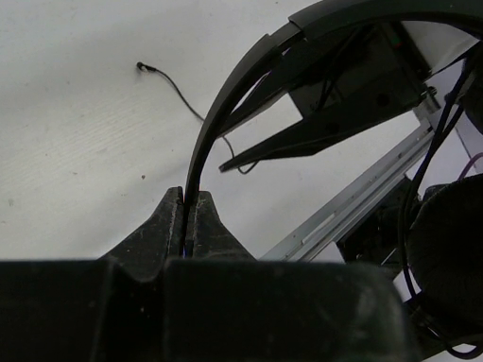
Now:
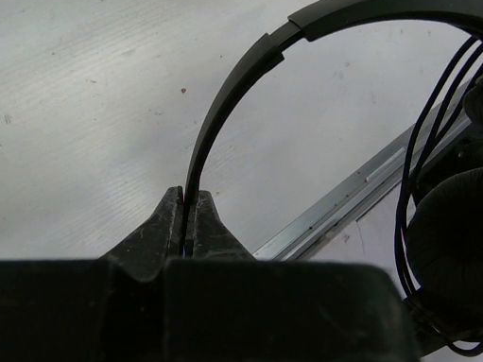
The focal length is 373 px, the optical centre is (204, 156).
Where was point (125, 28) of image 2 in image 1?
[99, 134]
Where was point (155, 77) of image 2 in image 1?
[121, 168]
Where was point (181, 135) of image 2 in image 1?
[141, 210]
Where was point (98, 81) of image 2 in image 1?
[79, 173]
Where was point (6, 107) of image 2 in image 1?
[10, 194]
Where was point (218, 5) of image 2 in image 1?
[170, 113]
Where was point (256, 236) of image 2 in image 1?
hidden
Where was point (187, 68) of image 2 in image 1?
[146, 160]
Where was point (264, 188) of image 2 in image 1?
hidden
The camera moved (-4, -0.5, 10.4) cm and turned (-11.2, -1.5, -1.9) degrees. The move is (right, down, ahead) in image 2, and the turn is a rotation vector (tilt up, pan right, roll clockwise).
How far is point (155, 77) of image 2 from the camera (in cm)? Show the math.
Match in image 1: (121, 168)
Lens distortion: small
Without the rotation = (121, 168) rotated by (11.2, 1.5, 1.9) degrees = (131, 92)
Shift in x = 131 - 155 = -24 px
Pixels from centre = 131 - 204 = -73 px
Depth = (focal length × move right - pixels from centre × move ahead) / shift = (373 × (-4) - (-73) × 10.4) / (-24) = (-1492 - (-759.2)) / (-24) = -732.8 / (-24) = 30.5 cm
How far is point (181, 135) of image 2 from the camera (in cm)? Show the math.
Match in image 1: (141, 210)
Lens distortion: small
Without the rotation = (141, 210) rotated by (11.2, 1.5, 1.9) degrees = (151, 135)
Shift in x = 151 - 181 = -30 px
Pixels from centre = 151 - 204 = -53 px
Depth = (focal length × move right - pixels from centre × move ahead) / shift = (373 × (-4) - (-53) × 10.4) / (-30) = (-1492 - (-551.2)) / (-30) = -940.8 / (-30) = 31.4 cm
